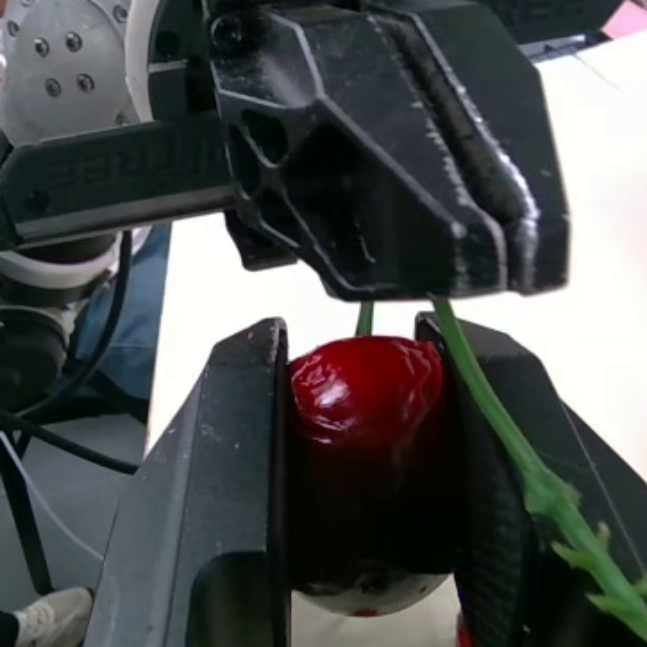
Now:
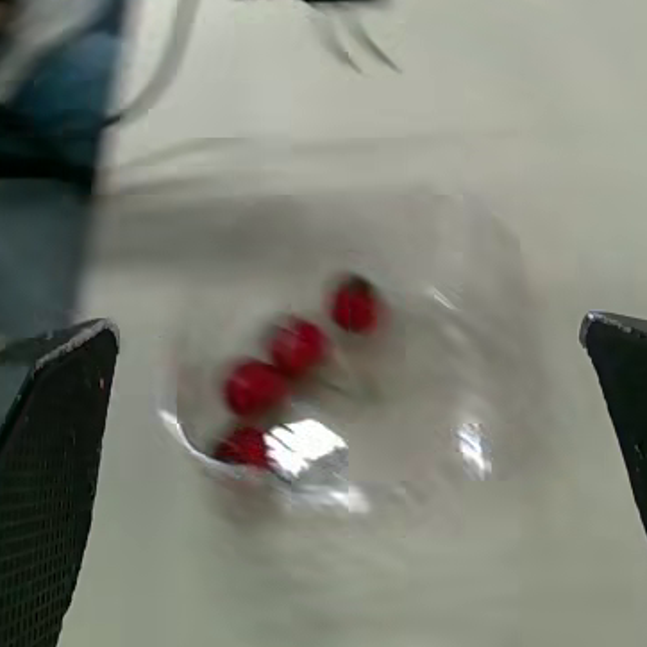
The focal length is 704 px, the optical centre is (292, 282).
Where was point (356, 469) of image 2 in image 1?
out of view
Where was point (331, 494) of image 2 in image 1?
out of view
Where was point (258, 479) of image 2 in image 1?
out of view
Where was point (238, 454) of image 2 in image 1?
out of view
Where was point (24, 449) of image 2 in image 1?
on the gripper
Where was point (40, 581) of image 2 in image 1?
on the gripper
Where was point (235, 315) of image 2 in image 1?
out of view
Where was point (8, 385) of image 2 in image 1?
on the gripper
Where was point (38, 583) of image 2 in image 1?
on the gripper
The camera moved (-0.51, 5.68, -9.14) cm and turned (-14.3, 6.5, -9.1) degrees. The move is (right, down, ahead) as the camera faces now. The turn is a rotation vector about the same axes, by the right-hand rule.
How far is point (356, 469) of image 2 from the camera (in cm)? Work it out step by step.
Match in image 1: out of view, so can't triangulate
Depth ≈ 33.2 cm
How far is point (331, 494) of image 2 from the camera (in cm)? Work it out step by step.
Match in image 1: out of view, so can't triangulate
Depth ≈ 32.6 cm
